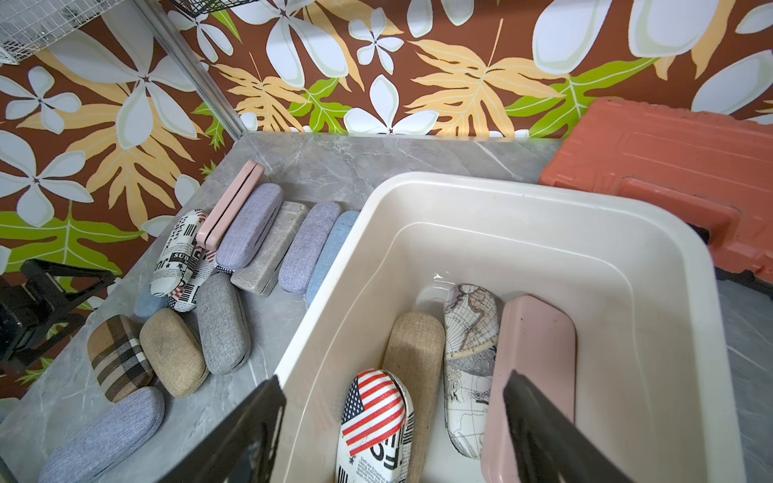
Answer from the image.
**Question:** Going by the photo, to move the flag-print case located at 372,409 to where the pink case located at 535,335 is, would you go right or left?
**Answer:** Right.

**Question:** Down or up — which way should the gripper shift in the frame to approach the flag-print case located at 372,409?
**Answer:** Down.

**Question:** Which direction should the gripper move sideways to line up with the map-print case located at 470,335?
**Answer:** Right.

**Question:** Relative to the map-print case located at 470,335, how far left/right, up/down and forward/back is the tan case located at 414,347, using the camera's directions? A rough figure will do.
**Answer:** 60 millimeters left, 12 millimeters down, 4 millimeters back.

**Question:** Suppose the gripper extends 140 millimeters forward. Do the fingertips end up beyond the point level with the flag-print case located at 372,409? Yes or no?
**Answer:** Yes.

